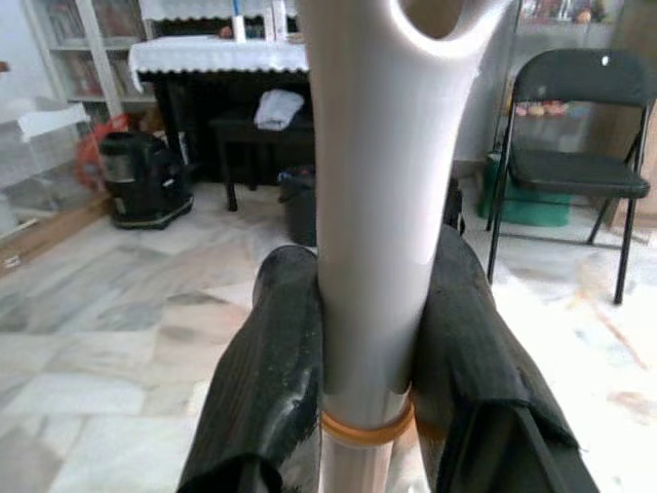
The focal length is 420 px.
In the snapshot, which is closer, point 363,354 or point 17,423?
point 363,354

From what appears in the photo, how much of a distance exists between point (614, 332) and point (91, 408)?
1428mm

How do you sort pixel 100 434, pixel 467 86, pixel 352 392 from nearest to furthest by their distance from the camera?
pixel 467 86 → pixel 352 392 → pixel 100 434

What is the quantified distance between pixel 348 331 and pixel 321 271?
0.46 inches

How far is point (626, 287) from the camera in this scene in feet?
4.554

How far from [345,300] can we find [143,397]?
3.702 ft

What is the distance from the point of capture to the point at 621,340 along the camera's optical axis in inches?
46.47

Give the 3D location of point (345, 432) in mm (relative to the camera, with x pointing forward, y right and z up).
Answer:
(91, 2, -41)

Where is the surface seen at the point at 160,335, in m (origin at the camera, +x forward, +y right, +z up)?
(1.214, -0.508, -0.254)

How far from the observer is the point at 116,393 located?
103.7cm

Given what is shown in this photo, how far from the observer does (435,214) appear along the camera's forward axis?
0.215 feet

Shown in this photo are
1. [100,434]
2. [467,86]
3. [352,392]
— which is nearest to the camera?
[467,86]

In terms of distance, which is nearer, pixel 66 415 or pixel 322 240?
pixel 322 240

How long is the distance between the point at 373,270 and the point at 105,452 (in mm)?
1086

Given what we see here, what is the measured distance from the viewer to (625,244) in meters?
1.313

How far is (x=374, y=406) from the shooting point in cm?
8.5

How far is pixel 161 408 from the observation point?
39.45 inches

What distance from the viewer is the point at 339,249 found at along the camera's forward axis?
67mm

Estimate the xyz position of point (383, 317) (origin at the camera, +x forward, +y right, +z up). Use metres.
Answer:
(0.071, 0.008, -0.012)

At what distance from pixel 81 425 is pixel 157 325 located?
34.5 cm

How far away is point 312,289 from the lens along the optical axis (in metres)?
0.074

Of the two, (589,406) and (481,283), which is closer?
(481,283)
